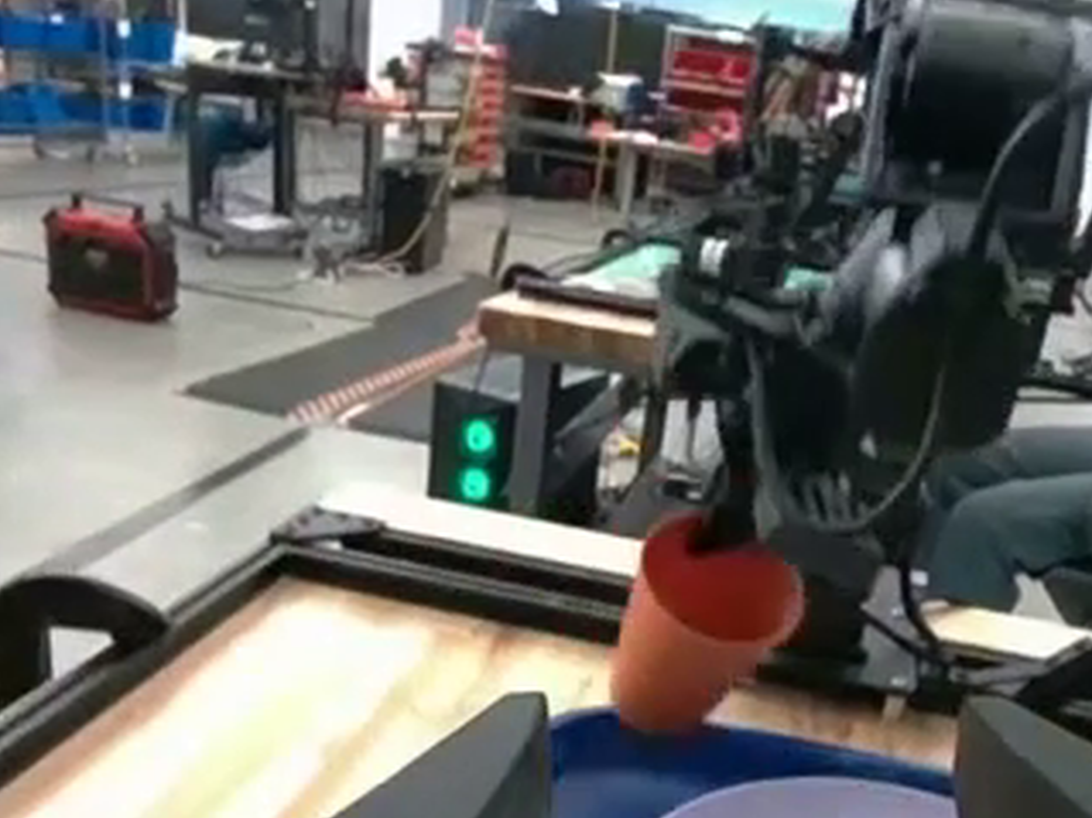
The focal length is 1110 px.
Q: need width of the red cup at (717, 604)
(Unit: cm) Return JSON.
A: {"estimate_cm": 6.5}
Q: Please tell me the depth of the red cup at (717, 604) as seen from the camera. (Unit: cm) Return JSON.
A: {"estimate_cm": 51.9}
